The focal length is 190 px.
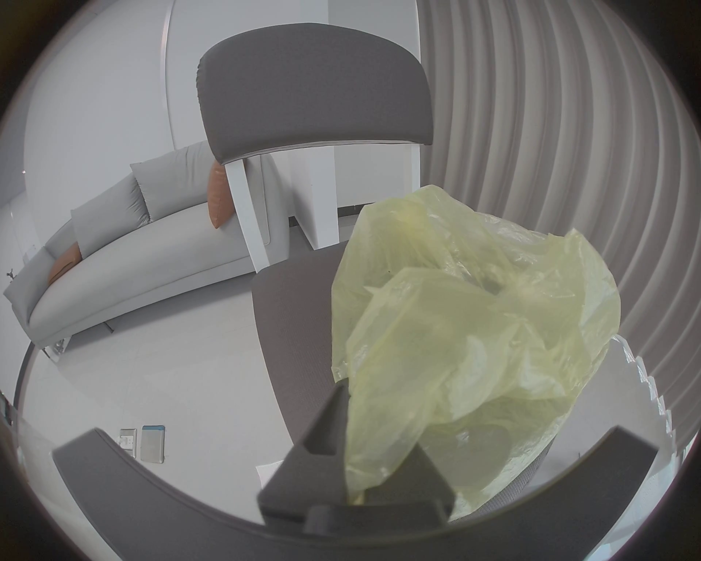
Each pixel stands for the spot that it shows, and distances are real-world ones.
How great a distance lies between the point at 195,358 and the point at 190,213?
69.2 cm

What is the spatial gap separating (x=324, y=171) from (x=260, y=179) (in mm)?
280

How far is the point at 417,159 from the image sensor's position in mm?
365

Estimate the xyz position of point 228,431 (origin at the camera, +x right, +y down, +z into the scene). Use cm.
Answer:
(-36.6, 44.9, 41.1)

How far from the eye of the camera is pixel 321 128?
21.8 cm

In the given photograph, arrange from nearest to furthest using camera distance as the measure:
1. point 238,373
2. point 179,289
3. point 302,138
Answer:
point 302,138
point 238,373
point 179,289

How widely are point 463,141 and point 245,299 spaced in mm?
1884

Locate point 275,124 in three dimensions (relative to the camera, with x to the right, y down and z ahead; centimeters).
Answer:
(-10.0, -20.7, 19.5)

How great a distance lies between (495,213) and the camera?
3.837ft

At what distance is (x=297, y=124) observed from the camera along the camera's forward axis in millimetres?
203

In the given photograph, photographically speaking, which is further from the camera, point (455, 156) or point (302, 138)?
point (455, 156)

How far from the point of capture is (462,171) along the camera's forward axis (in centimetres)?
127.5

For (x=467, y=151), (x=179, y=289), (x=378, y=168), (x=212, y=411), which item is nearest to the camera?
(x=212, y=411)

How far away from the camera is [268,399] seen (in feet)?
1.66

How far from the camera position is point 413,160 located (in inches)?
14.42

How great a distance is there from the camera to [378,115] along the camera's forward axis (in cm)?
24.0

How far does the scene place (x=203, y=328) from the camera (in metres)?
0.72

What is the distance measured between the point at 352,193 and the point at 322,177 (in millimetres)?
876

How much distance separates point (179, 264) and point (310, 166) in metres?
0.71

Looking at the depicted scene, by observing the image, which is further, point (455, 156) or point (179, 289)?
point (455, 156)

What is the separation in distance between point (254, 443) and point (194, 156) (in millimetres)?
1325

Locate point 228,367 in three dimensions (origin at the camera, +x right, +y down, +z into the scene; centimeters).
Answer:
(-45.0, 31.6, 58.0)

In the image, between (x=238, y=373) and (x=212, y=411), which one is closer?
(x=212, y=411)
